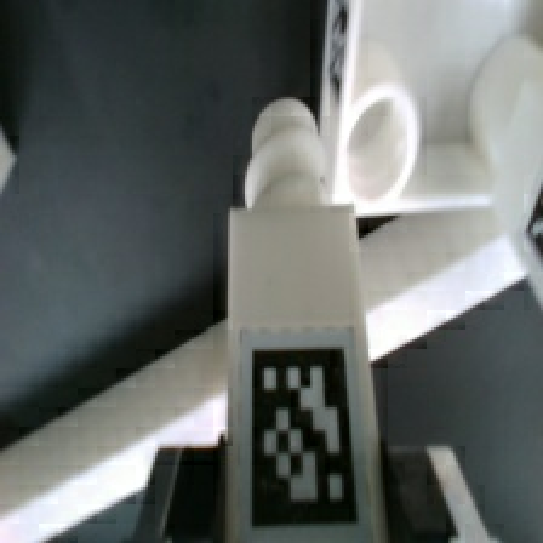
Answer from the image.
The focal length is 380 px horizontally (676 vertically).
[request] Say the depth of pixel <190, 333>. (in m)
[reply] Its depth is about 0.21m.
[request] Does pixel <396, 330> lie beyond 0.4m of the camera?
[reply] No.
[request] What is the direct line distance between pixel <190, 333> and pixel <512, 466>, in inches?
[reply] Looks like 10in.
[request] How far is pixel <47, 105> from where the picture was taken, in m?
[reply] The camera is 0.16m from pixel <47, 105>.
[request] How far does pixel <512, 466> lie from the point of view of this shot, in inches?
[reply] Maybe 12in.
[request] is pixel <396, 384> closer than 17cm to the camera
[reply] No.
